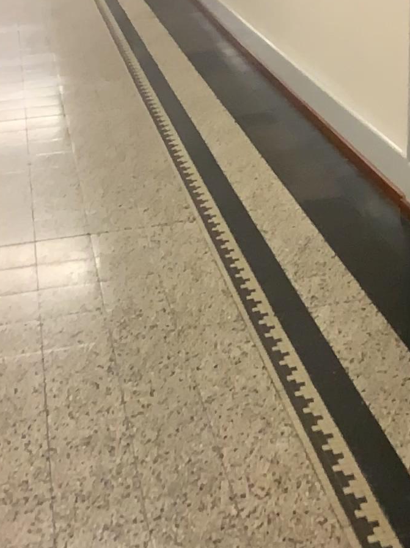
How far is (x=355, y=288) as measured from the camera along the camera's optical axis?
309 centimetres

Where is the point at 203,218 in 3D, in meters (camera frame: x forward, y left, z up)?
(3.69, 0.00, 0.21)

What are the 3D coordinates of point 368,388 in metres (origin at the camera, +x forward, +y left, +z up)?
(2.57, -0.43, -0.30)

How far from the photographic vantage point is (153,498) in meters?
2.24

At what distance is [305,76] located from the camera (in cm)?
466

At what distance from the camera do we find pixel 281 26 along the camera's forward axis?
489 cm

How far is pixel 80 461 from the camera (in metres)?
2.38

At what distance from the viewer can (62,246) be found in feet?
11.6

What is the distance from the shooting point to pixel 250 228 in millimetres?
3568

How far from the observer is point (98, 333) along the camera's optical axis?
294cm

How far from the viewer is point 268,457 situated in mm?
2346

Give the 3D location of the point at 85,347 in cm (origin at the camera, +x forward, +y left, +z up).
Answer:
(287, 35, -21)
